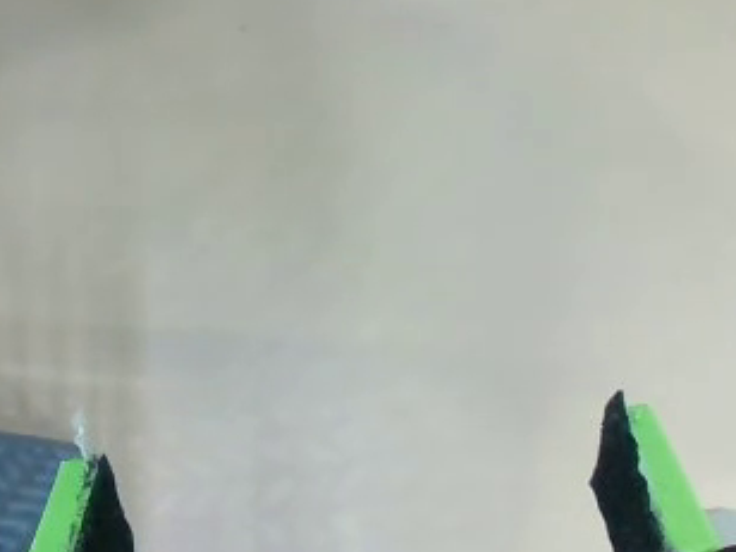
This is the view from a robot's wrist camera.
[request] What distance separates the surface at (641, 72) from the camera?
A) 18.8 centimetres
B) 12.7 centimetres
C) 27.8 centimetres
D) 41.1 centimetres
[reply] C
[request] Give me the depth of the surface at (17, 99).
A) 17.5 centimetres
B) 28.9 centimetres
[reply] B
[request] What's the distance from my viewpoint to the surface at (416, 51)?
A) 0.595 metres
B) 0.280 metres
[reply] B
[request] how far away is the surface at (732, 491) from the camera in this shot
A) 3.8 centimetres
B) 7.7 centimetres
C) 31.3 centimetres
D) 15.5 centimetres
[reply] C
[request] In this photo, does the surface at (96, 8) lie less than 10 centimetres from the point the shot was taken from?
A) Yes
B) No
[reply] B
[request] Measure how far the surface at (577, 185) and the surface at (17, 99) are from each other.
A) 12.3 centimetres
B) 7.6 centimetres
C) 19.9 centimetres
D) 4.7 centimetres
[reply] C
